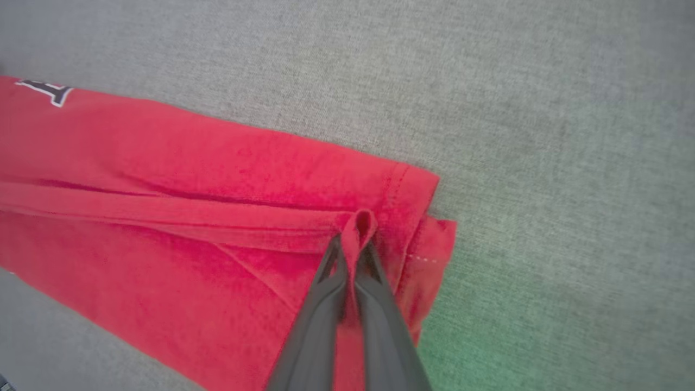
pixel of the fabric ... (163, 217)
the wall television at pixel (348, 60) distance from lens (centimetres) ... No wall television in view
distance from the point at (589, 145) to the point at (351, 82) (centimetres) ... 11.1
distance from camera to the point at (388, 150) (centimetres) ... 12.7
